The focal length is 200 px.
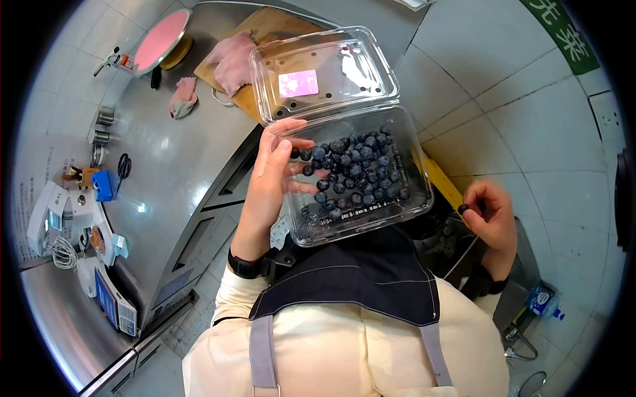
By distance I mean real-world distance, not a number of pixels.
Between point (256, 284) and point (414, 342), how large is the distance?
0.238 m

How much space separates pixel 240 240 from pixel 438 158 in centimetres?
80.0

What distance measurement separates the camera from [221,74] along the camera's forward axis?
422 mm

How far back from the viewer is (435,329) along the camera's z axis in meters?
0.149

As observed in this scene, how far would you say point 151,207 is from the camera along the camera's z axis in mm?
530

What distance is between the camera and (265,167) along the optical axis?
8.00 inches

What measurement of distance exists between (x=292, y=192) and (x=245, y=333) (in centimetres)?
18.2

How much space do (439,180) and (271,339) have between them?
1.914 ft

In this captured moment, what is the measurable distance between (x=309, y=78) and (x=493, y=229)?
30.7 cm

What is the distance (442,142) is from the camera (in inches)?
24.35

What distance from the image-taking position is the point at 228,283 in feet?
0.899

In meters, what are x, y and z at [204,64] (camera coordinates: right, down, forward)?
(-0.362, -0.417, 0.444)

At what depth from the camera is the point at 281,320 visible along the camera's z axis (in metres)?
0.167

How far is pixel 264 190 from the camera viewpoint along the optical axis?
203 mm

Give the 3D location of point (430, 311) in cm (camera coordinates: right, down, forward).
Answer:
(11.1, 11.4, 16.3)

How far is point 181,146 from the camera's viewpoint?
0.500 meters

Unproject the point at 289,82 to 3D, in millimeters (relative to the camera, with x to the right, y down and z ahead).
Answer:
(-42, -152, 228)
